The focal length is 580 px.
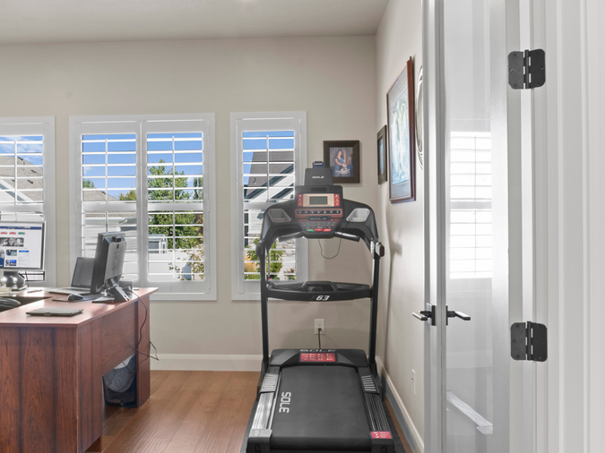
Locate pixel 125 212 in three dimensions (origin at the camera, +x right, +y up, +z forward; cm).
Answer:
(-148, 12, 477)

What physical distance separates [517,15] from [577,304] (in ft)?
2.10

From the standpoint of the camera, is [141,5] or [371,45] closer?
[141,5]

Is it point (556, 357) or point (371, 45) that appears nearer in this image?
point (556, 357)

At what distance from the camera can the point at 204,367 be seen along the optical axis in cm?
480

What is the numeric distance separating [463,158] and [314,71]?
128 inches

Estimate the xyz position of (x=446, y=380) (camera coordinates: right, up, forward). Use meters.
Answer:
(0.45, -0.49, 1.89)

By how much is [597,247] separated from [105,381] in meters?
3.39

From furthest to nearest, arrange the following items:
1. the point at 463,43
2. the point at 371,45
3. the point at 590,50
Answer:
the point at 371,45 → the point at 463,43 → the point at 590,50

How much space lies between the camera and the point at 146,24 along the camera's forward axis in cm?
435

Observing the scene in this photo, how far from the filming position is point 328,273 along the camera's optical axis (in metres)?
4.83

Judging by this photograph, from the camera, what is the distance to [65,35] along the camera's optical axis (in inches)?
179

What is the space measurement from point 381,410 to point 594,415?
7.52 feet

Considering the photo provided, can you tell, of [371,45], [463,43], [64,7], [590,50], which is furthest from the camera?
[371,45]

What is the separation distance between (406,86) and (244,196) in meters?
1.94

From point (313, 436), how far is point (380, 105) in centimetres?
260

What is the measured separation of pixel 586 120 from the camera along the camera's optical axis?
1.15m

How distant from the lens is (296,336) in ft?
15.9

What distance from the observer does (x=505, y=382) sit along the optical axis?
1.35 metres

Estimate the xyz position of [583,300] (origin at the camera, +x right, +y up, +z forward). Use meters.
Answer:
(0.53, -0.14, 1.16)

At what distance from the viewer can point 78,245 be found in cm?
478

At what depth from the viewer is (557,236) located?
1.20 metres
